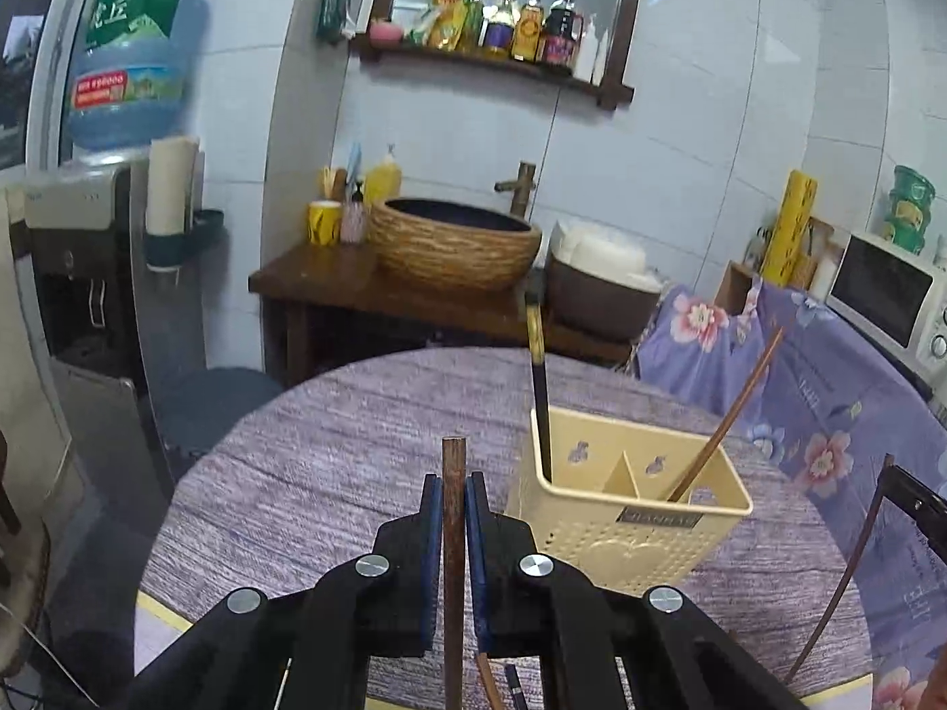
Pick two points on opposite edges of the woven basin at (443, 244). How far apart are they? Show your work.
Real size ≈ 34.6 cm
Edges: (368, 231), (532, 260)
Apparent size = √((532 - 368)² + (260 - 231)²) = 167 px
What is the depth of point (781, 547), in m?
0.354
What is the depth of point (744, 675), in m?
0.041
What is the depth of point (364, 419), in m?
0.444
